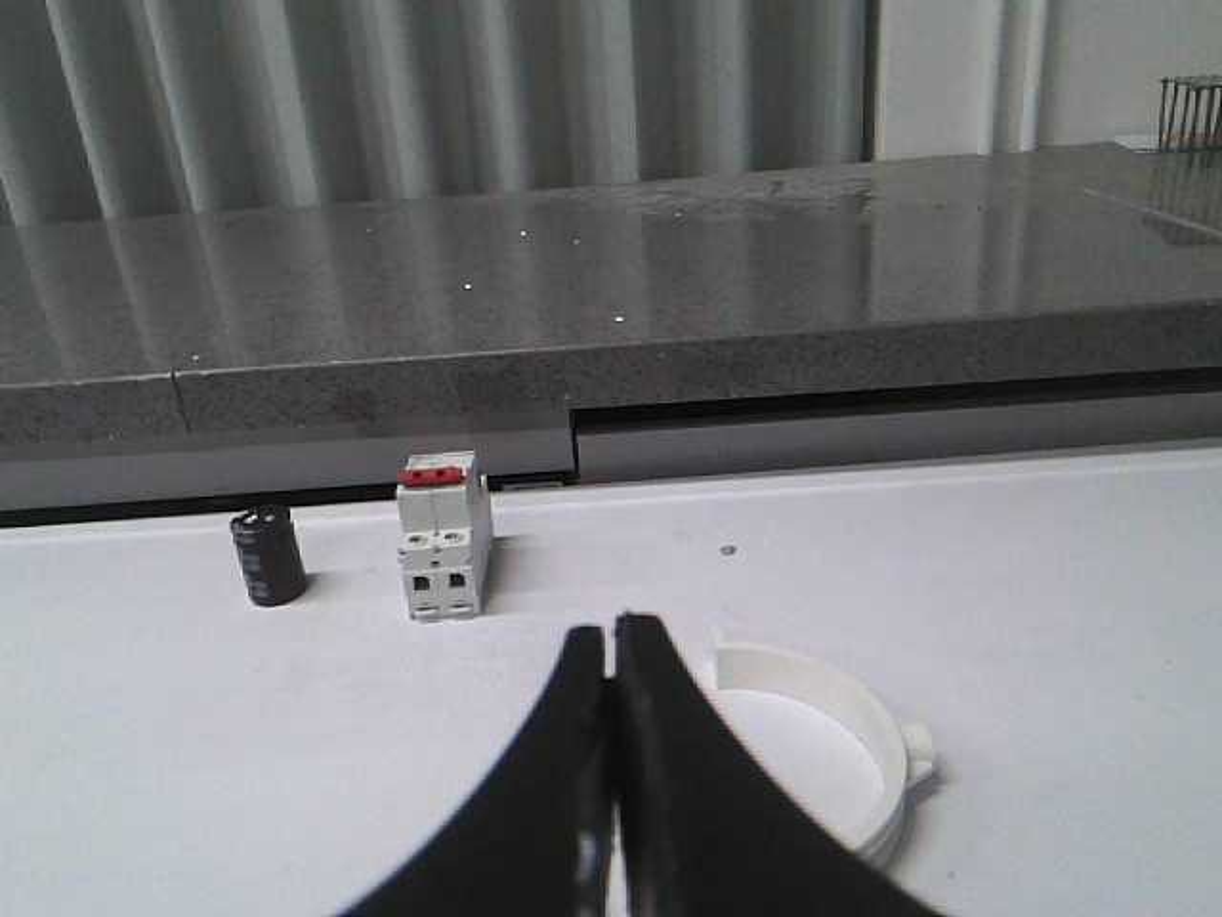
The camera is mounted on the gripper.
The real-world length of the black cylinder comes to approximately 0.052 m.
